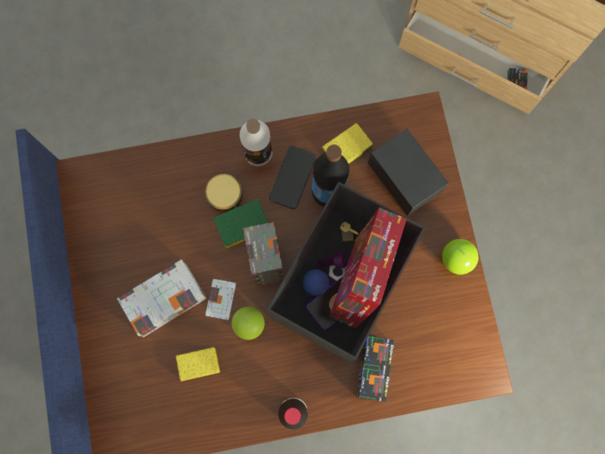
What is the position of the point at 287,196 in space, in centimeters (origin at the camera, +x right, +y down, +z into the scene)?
(-3.5, -7.2, 165.7)

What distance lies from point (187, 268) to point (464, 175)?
4.491 feet

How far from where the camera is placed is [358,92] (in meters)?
2.692

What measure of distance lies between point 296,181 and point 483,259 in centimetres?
114.1

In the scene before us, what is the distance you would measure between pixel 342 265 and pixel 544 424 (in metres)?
1.287

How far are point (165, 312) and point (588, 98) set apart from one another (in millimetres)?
1927

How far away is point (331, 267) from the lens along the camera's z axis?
1606 mm

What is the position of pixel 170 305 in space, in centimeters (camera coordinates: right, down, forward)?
(-29.1, 17.2, 155.0)

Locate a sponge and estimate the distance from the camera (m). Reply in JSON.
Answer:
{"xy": [197, 364], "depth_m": 1.552}

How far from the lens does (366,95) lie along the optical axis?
105.89 inches

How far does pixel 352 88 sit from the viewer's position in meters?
2.695

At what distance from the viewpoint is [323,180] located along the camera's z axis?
4.822ft

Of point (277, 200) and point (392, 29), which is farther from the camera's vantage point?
point (392, 29)

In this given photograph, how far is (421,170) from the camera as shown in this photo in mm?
1596

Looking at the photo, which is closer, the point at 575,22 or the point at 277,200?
the point at 277,200

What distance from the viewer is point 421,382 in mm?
1575

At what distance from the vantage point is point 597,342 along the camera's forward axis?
249.6 centimetres

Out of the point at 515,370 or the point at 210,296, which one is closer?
the point at 210,296
